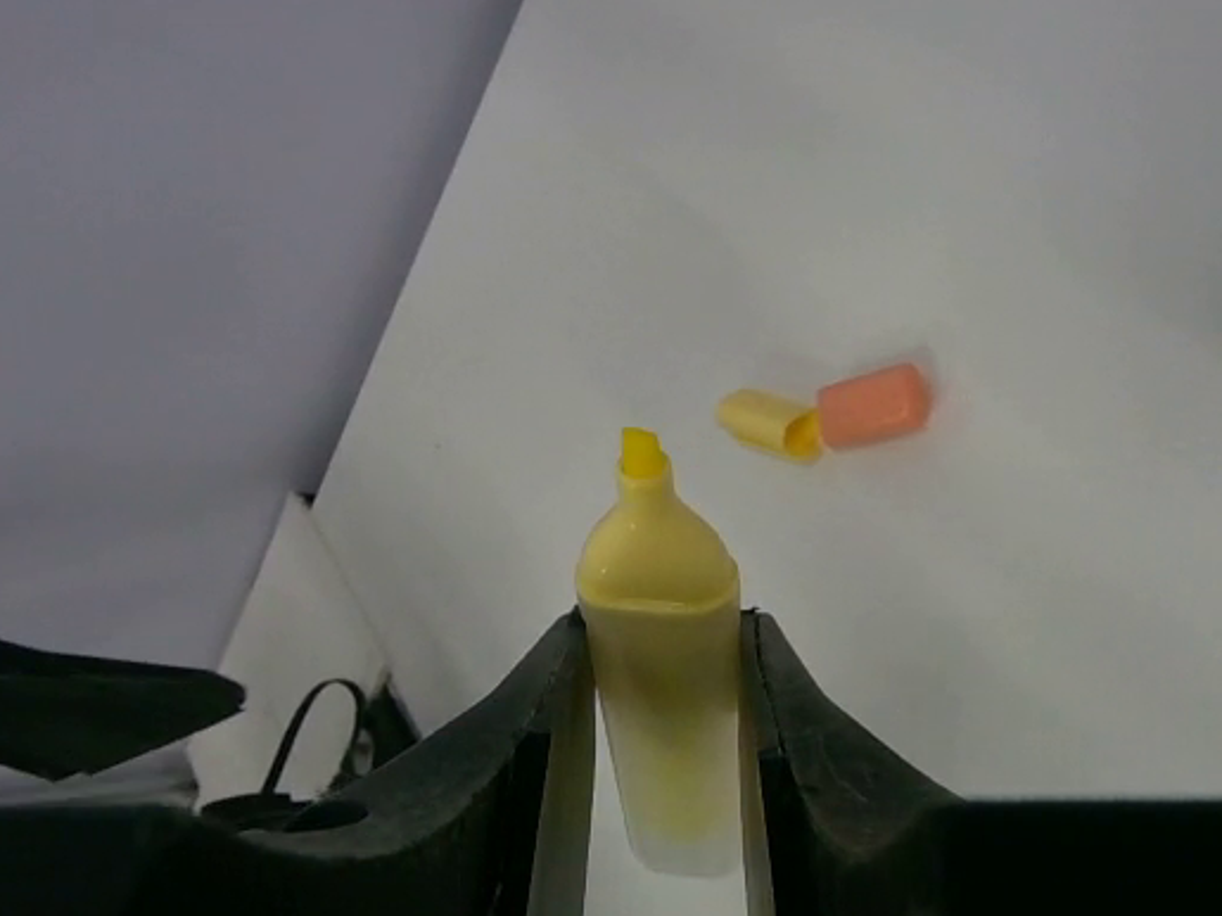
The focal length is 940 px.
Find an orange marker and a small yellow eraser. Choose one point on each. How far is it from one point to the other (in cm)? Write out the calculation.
Orange marker: at (876, 406), depth ≈ 33.2 cm
Small yellow eraser: at (781, 425), depth ≈ 35.9 cm
Gap in the image plane ≈ 3.2 cm
Depth gap = 35.9 - 33.2 = 2.7 cm
Straight-line distance = sqrt(gap in the image plane^2 + depth gap^2) = sqrt(3.2^2 + 2.7^2) = 4.2 cm
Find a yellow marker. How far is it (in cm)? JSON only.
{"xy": [660, 596], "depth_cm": 12.6}
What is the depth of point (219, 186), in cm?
51.3
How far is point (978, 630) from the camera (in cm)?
32.3
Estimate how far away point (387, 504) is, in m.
0.596
